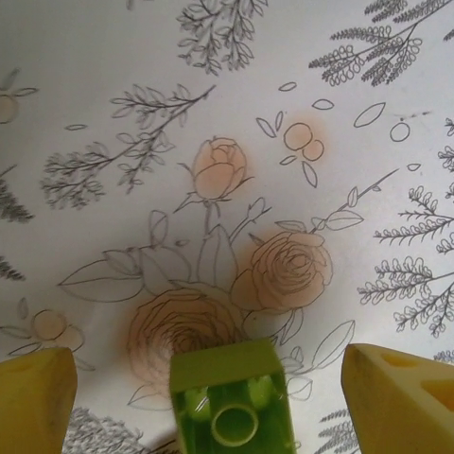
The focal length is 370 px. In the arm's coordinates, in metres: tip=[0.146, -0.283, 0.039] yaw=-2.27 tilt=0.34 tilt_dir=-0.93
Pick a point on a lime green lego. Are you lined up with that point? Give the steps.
Lime green lego: pixel (229, 397)
Spot straight below the gripper: (201, 324)
Offset right in the picture ≈ 0.006 m
Offset up in the picture ≈ -0.013 m
Picture right, in the arm's axes = (cos(yaw), sin(yaw)) = (cos(-2.27), sin(-2.27)) = (-0.644, -0.765)
Picture up, in the arm's axes = (-sin(yaw), cos(yaw)) = (0.765, -0.644)
Move = offset right · picture right + offset up · picture up = 0.006 · (-0.644, -0.765) + (-0.013) · (0.765, -0.644) = (-0.014, 0.004) m
Target = tip + move = (0.146, -0.283) + (-0.014, 0.004) = (0.132, -0.279) m
Length of the move = √((-0.014)² + 0.004²) = 0.015 m
Lined up (within 0.02 m)? 0.015 < 0.02, so yes
